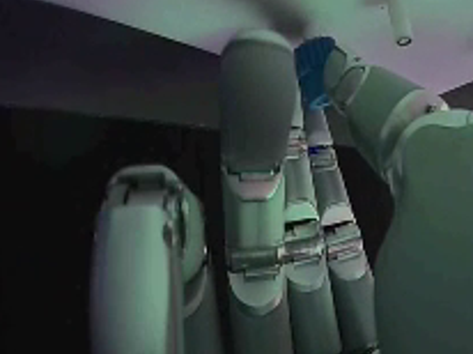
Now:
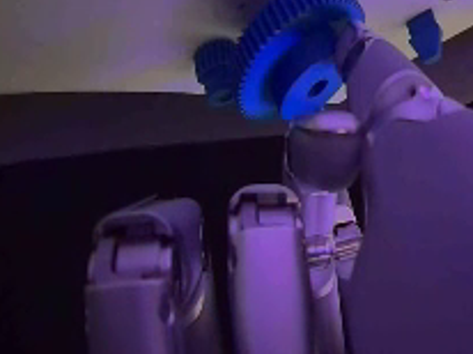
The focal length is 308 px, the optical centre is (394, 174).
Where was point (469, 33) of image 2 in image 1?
out of view
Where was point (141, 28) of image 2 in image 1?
out of view
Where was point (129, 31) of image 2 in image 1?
out of view
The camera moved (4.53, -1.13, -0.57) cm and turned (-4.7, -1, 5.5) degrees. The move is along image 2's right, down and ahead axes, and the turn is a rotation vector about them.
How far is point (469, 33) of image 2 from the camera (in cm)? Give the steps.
Match in image 1: out of view, so can't triangulate
Depth ≈ 24.8 cm
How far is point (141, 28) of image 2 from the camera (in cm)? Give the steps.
Match in image 1: out of view, so can't triangulate
Depth ≈ 8.8 cm
